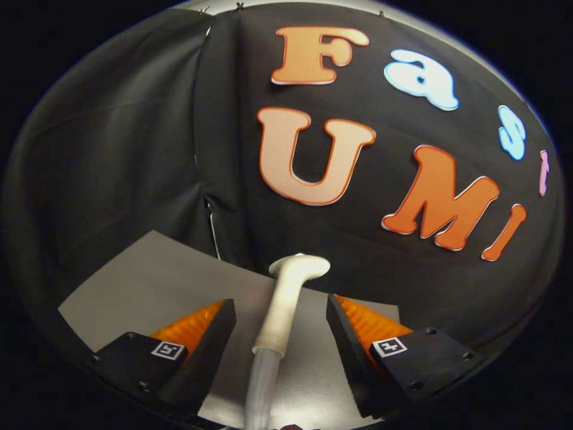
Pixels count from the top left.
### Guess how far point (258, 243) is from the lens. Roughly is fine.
80 cm

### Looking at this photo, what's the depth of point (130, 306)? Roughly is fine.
19 cm

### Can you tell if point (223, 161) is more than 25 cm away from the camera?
Yes

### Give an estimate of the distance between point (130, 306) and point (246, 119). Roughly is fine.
61 cm

